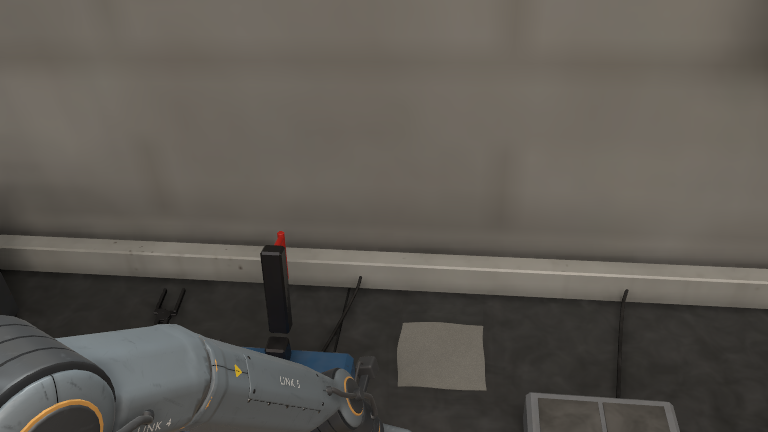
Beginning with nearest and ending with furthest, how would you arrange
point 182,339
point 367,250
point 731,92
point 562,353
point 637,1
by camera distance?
point 182,339 < point 637,1 < point 731,92 < point 562,353 < point 367,250

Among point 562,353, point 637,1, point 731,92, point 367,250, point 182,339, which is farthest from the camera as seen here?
point 367,250

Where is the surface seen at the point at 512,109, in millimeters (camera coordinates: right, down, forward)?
(257, -213, 1357)

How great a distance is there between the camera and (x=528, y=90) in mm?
1329

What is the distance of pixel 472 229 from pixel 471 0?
20.77 inches

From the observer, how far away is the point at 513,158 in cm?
142.4

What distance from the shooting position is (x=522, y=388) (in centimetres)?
135.2

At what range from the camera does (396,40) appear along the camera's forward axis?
4.265 feet

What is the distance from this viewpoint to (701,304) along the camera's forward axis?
150.8cm

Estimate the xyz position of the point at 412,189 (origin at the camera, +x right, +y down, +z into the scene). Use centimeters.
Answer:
(6.3, -5.9, 150.2)

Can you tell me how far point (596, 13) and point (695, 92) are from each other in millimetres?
255

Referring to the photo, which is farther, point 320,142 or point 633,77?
point 320,142

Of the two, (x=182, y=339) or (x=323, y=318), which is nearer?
(x=182, y=339)

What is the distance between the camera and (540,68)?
4.261 feet

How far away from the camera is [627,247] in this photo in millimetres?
1526

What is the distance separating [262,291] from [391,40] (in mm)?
675

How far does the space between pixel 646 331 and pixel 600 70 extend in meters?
0.574

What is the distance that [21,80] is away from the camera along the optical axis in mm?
1455

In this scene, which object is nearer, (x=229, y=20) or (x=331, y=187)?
(x=229, y=20)

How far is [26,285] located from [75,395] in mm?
1433

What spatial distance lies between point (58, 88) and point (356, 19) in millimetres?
676

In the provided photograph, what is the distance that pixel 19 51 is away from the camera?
4.637 feet

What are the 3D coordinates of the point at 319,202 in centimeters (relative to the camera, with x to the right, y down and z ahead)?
(-14.8, -3.1, 155.5)
